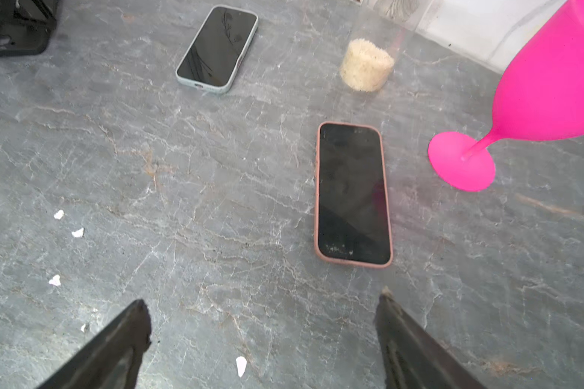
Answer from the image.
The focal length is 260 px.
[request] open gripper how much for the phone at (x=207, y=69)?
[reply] 77 mm.
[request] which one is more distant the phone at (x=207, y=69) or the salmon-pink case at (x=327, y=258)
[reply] The phone.
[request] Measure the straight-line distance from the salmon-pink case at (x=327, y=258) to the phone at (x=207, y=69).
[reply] 260 mm.
